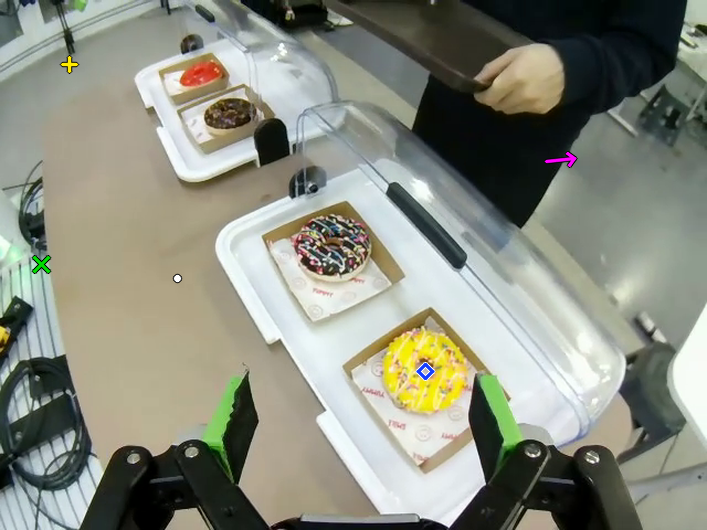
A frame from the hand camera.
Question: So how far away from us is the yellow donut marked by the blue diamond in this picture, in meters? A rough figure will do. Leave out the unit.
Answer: 0.42

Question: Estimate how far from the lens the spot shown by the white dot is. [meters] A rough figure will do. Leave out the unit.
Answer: 0.50

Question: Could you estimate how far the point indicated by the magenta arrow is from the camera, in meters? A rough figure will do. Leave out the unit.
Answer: 2.12

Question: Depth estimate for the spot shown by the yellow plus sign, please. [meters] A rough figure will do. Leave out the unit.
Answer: 2.43

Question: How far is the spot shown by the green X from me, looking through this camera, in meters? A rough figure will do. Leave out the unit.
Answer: 0.66

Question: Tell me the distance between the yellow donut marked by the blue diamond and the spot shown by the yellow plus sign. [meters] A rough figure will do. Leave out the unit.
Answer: 3.72

